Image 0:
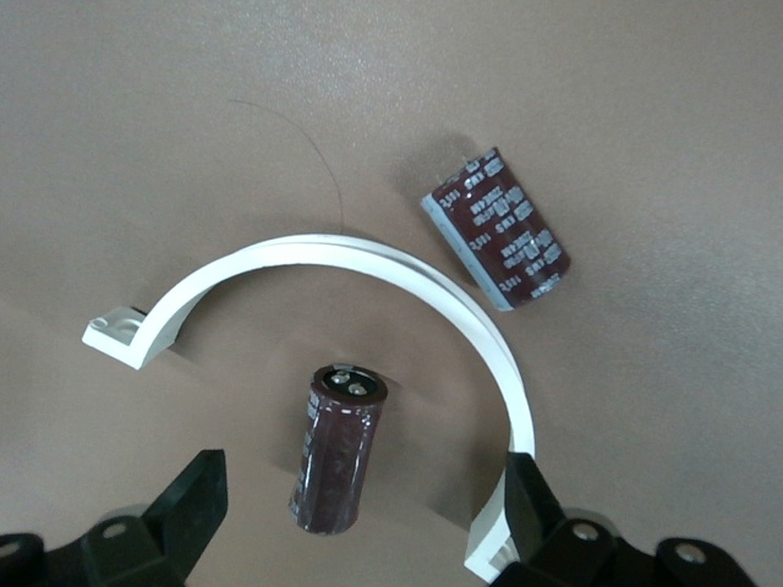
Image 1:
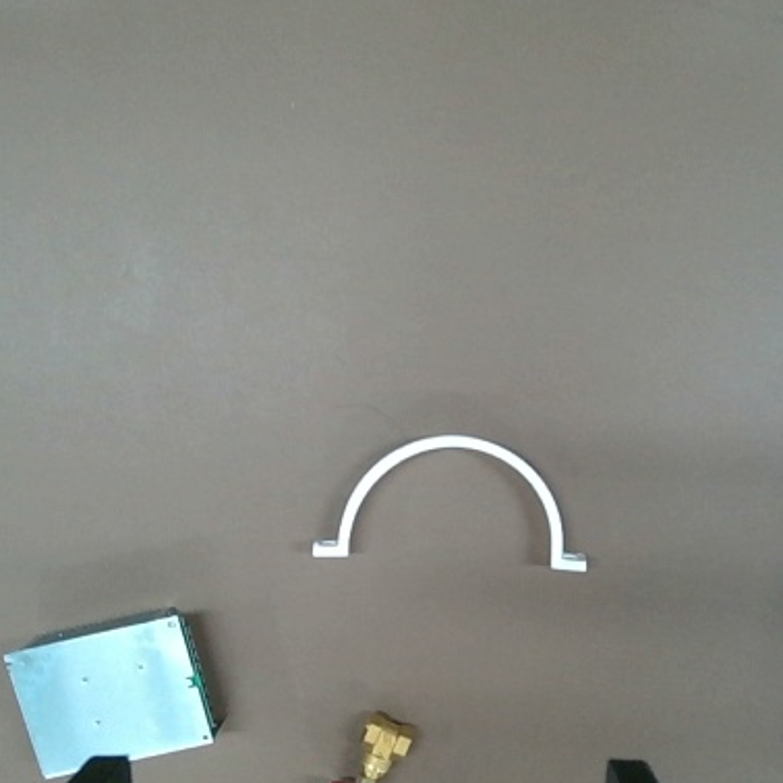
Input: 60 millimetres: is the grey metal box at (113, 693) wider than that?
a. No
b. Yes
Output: b
